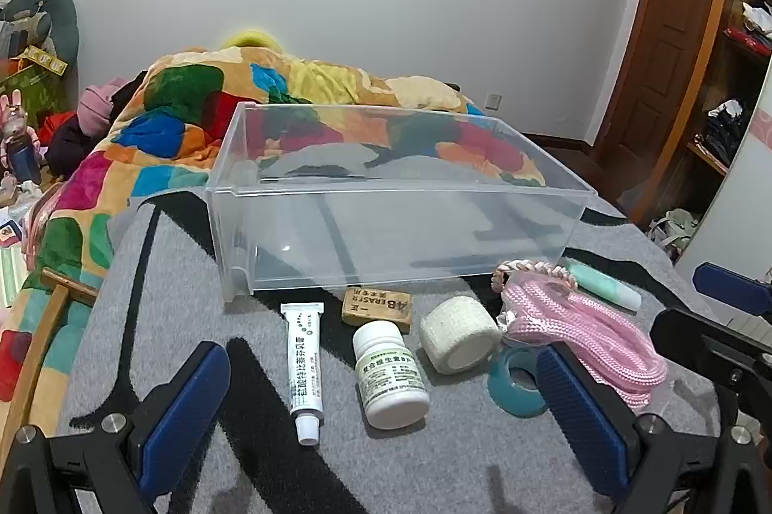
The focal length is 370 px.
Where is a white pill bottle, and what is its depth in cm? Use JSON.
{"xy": [391, 373], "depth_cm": 15.5}
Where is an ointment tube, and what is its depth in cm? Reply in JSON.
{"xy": [304, 369], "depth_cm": 16.9}
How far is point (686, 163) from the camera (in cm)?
112.4
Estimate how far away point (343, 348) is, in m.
0.20
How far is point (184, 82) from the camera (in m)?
0.58
